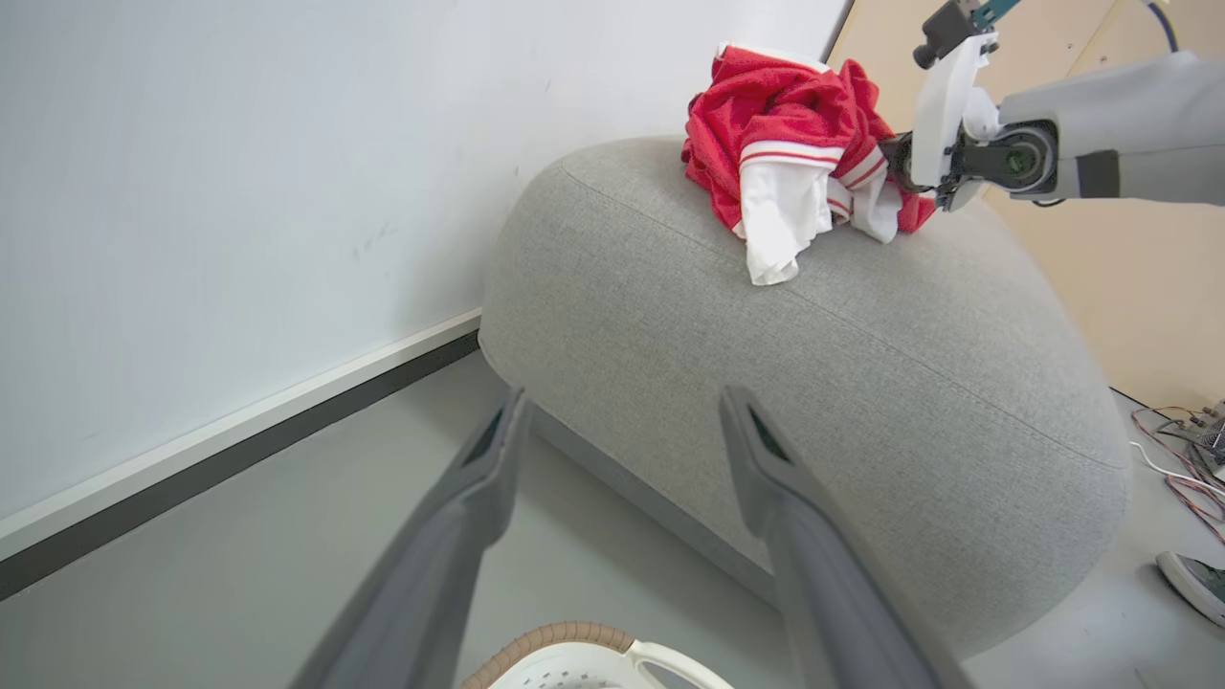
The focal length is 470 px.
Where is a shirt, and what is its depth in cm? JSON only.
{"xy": [786, 125], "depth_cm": 33.6}
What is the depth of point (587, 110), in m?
0.607
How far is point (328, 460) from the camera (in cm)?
47.6
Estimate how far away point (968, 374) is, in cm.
31.2
